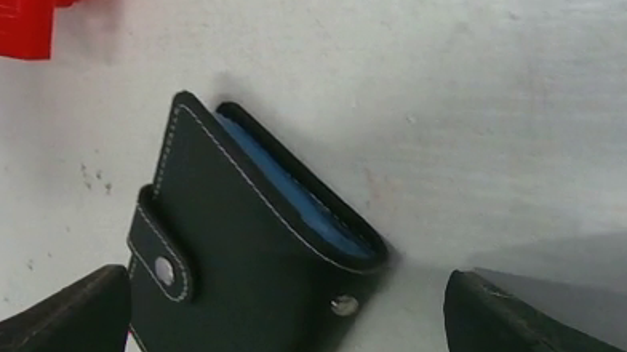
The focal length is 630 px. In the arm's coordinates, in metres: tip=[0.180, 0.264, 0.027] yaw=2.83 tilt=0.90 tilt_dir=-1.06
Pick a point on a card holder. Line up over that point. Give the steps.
Card holder: pixel (240, 316)
Going straight down, the gripper lands at: (312, 269)
Error right in the image ≈ -0.026 m
Error up in the image ≈ -0.022 m
Image right, in the arm's axes = (cos(yaw), sin(yaw)) = (cos(2.83), sin(2.83)) = (-0.952, 0.307)
Image up, in the arm's axes = (-sin(yaw), cos(yaw)) = (-0.307, -0.952)
Move = error right · image right + error up · image up = -0.026 · (-0.952, 0.307) + (-0.022) · (-0.307, -0.952) = (0.032, 0.013) m
Goal = tip + move = (0.180, 0.264) + (0.032, 0.013) = (0.212, 0.277) m
Length of the move = √(0.032² + 0.013²) = 0.035 m
Lined up to begin with (within 0.02 m)? 0.035 ≥ 0.02, so no
